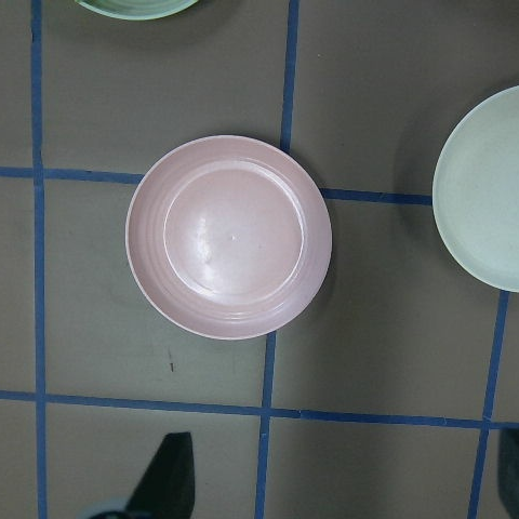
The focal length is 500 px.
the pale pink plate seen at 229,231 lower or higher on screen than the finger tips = higher
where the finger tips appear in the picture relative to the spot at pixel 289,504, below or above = above
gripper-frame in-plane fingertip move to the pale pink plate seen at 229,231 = 9 centimetres left and 5 centimetres up
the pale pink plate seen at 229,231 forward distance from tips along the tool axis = 36 centimetres
